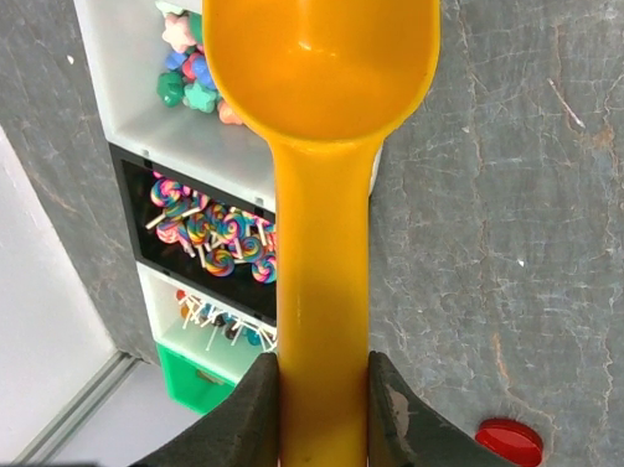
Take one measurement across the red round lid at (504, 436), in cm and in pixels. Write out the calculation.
Actual span ≈ 6.2 cm
Opposite edges: (480, 425), (541, 455)
Span in the image = √((541 - 480)² + (455 - 425)²) = 68 px
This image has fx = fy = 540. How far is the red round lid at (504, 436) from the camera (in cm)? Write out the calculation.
Distance from the camera = focal length · actual span / span in the image = 540 · 6.2 / 68 = 49.2 cm
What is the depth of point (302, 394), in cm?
12.6
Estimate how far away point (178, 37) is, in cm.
34.5
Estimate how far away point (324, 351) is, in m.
0.125
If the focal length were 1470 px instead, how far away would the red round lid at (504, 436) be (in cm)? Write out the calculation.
Distance from the camera = focal length · actual span / span in the image = 1470 · 6.2 / 68 = 134.0 cm
